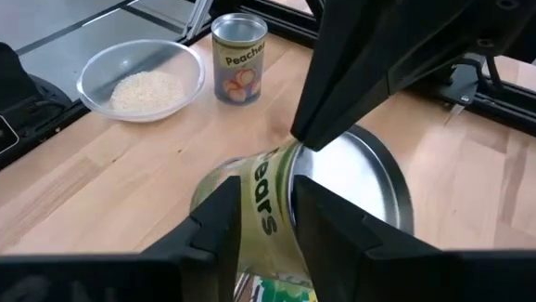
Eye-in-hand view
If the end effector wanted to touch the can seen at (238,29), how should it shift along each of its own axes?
Left by 1.4 cm, up by 5.5 cm, forward by 29.3 cm.

